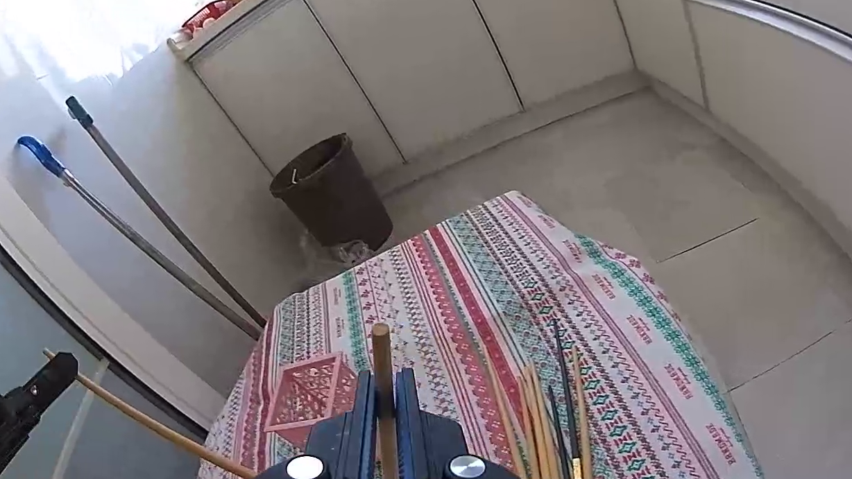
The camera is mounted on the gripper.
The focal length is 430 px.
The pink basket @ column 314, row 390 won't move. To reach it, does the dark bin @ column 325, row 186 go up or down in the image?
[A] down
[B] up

[A] down

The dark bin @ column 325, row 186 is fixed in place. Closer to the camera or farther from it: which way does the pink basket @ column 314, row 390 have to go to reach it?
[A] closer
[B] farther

[B] farther

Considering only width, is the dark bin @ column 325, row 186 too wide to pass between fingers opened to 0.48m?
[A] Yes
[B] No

[B] No

